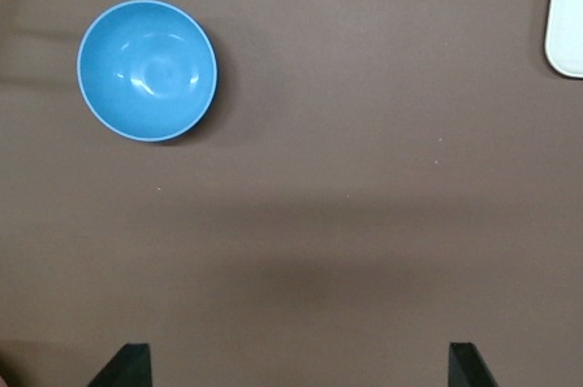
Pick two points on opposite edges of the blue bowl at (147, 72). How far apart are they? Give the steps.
True size ≈ 13.8 cm
Edges: (147, 0), (147, 142)
Size in pixels = 142 − 0 = 142 px
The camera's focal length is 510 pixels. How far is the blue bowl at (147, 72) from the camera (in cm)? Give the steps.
Distance = focal length × true size ÷ size in pixels = 510 × 13.8 ÷ 142 = 49.6 cm
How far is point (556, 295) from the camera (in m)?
0.56
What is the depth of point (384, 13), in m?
0.53
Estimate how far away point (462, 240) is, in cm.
55.6
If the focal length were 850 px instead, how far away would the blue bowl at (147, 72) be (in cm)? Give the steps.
Distance = focal length × true size ÷ size in pixels = 850 × 13.8 ÷ 142 = 82.6 cm
